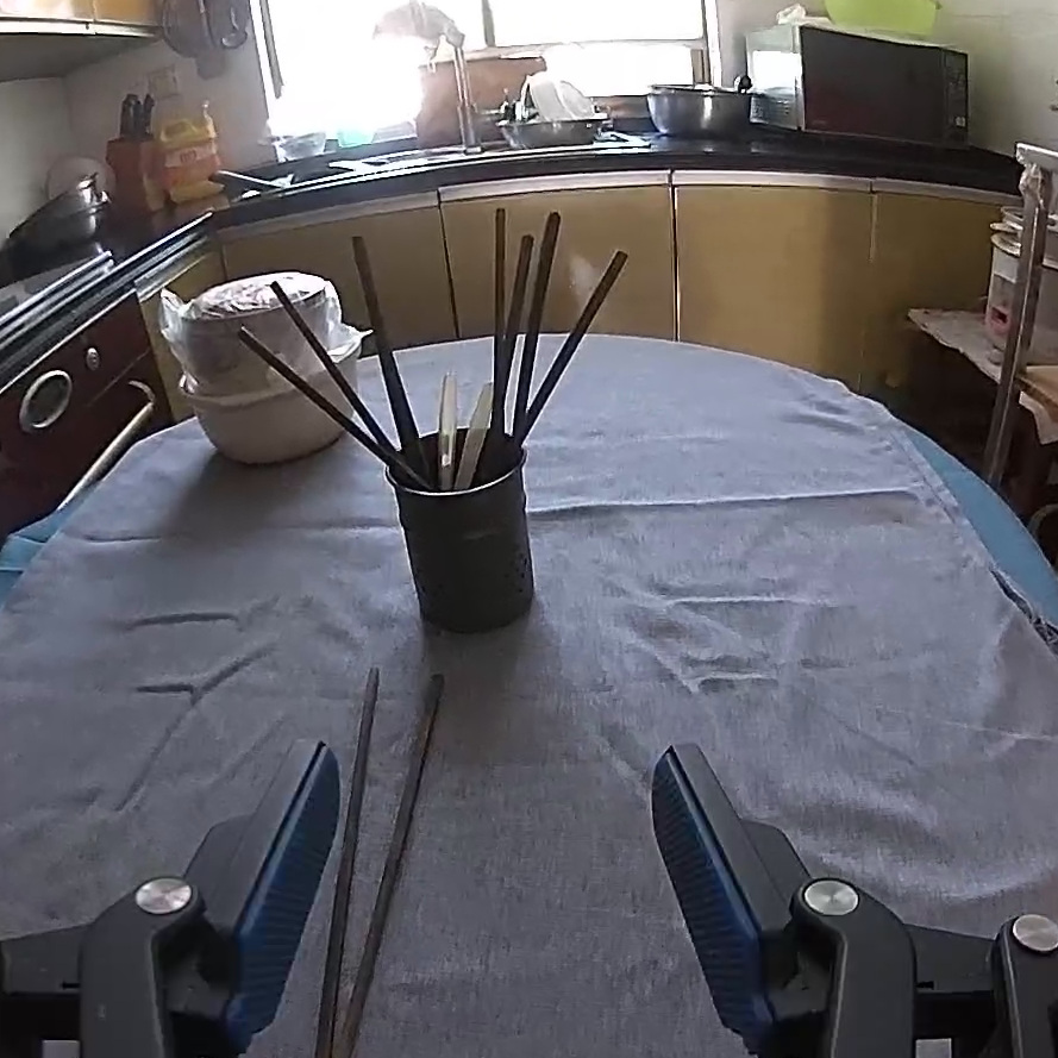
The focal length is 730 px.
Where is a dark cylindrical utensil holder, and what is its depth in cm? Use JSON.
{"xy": [465, 543], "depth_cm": 41.1}
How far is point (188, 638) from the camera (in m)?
0.47
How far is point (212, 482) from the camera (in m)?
0.65
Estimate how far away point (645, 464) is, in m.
0.59
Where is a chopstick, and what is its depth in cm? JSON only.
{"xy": [367, 709], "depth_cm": 40.4}
